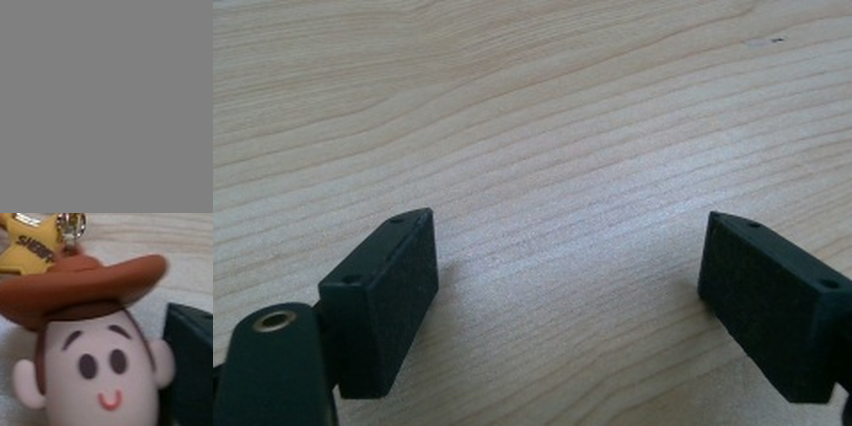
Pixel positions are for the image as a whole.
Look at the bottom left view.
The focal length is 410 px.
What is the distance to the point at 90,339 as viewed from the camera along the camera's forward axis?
0.077 m

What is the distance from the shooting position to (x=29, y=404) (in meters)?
0.082

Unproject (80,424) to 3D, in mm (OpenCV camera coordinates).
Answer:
(-5, 20, 81)

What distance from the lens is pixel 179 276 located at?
0.130 meters

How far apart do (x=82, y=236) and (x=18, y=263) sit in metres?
0.025

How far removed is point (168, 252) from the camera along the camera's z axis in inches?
5.24

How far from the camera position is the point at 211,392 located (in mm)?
78

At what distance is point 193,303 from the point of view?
0.414ft

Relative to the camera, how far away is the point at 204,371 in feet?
0.265

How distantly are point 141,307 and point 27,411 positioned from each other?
4.4 cm

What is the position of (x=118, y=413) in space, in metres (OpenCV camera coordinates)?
(0.002, 0.018, 0.081)

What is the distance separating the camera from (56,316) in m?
0.080

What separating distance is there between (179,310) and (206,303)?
37 mm

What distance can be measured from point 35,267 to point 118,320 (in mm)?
42

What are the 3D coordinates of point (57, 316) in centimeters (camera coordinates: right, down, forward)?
(-0.9, -0.1, 7.9)

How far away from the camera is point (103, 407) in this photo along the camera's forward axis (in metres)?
0.080

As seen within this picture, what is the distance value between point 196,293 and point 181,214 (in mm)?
30
